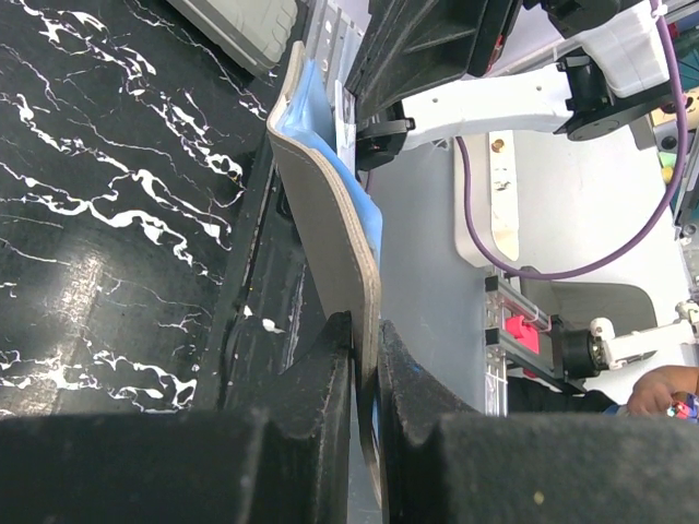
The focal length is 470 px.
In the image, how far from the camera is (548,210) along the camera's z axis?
7.422 feet

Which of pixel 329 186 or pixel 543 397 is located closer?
pixel 329 186

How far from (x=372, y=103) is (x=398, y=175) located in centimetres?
55.4

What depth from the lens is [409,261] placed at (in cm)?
72.8

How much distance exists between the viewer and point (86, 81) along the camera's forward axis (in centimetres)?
41.7

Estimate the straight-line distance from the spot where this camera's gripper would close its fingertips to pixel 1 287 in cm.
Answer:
31.0

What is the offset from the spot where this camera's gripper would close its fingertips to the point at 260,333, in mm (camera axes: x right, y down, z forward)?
(-96, 55, 345)

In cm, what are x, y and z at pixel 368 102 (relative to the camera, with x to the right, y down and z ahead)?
(0.9, -7.1, 21.0)

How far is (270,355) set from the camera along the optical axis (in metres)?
0.496

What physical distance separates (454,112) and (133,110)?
31.9 centimetres

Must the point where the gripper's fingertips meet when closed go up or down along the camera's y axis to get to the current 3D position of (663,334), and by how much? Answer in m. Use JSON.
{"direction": "down", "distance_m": 0.125}

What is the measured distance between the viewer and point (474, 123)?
511 millimetres

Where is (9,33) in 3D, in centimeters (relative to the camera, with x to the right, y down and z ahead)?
(-26.7, -18.0, 38.0)

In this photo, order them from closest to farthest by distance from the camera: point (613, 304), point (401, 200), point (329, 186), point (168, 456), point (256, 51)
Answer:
point (168, 456) < point (329, 186) < point (256, 51) < point (401, 200) < point (613, 304)

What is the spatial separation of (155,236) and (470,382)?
0.562 metres

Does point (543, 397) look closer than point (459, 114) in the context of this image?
No

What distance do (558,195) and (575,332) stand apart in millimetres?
1445

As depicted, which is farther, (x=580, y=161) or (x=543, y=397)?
(x=580, y=161)

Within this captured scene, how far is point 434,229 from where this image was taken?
0.806m

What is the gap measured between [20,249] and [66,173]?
0.073 meters

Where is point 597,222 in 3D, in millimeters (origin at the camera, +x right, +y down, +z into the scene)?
(1194, -192, 2211)

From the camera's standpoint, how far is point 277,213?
55.0cm

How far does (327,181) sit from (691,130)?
711mm

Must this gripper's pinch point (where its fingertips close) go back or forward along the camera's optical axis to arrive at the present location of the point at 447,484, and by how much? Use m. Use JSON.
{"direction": "back", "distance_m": 0.116}

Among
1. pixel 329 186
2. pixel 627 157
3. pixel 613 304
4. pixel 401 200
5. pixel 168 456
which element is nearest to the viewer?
pixel 168 456

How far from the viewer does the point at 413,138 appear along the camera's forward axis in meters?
0.502

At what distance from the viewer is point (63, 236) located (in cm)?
37.4
